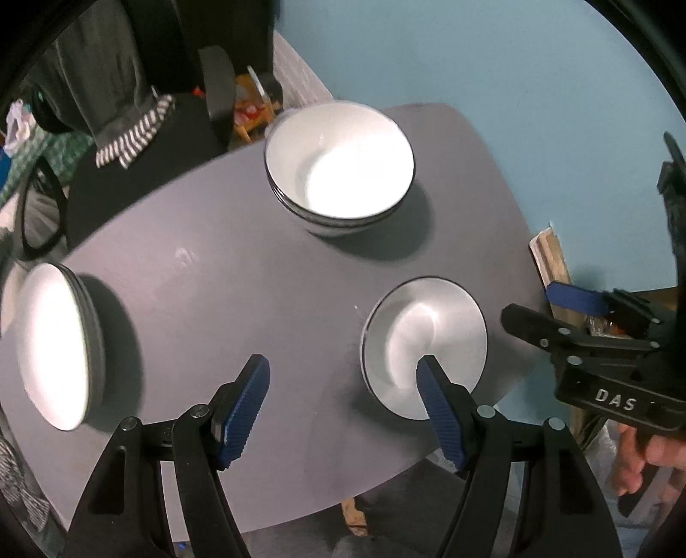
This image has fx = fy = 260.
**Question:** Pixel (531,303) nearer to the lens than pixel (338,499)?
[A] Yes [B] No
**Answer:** [B]

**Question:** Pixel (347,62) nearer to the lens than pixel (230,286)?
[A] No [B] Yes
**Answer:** [A]

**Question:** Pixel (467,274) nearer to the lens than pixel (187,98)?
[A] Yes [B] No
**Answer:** [A]

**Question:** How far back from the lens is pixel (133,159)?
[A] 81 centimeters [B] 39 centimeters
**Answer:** [B]

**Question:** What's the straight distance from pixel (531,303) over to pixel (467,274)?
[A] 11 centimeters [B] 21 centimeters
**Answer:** [A]

